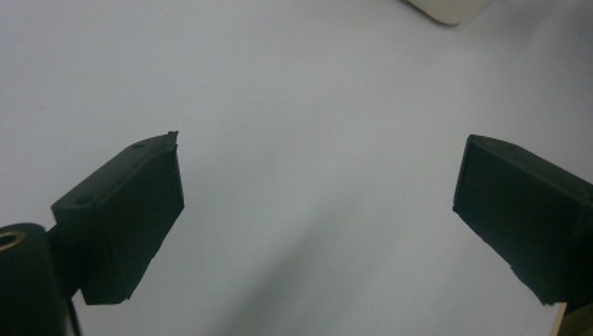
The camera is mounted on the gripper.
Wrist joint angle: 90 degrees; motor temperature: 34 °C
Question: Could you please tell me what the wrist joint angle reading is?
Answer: The wrist joint angle reading is 90 degrees.

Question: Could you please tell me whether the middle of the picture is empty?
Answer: Yes, it's empty.

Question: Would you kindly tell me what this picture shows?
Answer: The picture shows a plain light grey surface seen between two dark gripper fingers, with a pale rounded object partly visible at the top edge and a bit of something brownish in the lower right corner.

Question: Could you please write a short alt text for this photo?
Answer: Two dark gripper fingers held open over a pale grey surface.

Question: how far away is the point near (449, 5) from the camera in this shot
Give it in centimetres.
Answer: about 27.3 centimeters

